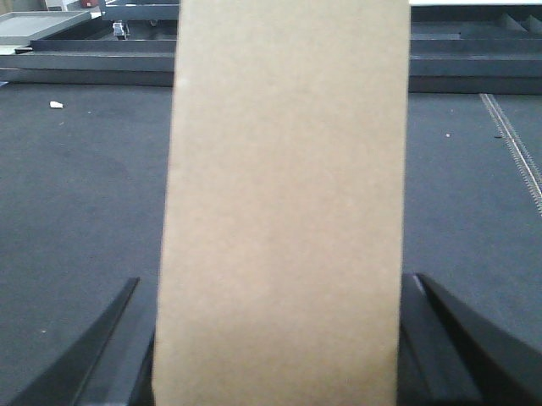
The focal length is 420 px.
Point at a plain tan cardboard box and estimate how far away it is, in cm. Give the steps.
Pixel: (284, 194)
Endpoints: (166, 198), (402, 207)
Apparent span = √((402 − 166)² + (207 − 198)²) = 236 px
True span ≈ 5.0 cm
Distance = focal length × true span ÷ apparent span = 420 × 5.0 ÷ 236 = 8.9 cm
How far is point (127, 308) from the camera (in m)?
0.093
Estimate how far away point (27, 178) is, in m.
0.778
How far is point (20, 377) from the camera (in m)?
0.430
